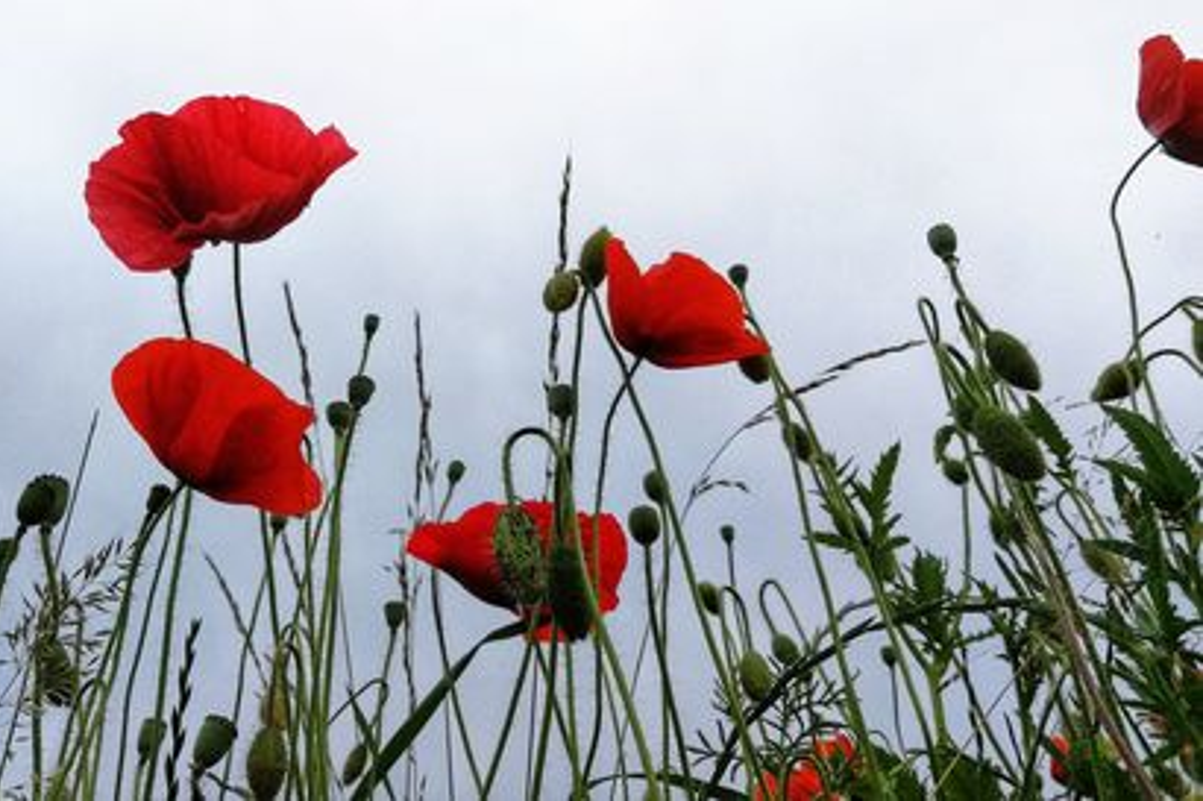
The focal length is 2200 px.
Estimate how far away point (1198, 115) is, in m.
0.732
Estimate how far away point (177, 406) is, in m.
0.541
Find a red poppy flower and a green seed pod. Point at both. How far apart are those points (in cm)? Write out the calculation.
Red poppy flower: pixel (206, 177), depth ~ 59.7 cm
Green seed pod: pixel (567, 594), depth ~ 47.7 cm
Gap across the image ~ 13.8 cm
Depth gap = 59.7 - 47.7 = 12.0 cm
Distance = sqrt(gap across the image**2 + depth gap**2) = sqrt(13.8**2 + 12.0**2) = 18.3 cm
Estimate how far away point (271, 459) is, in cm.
54.5
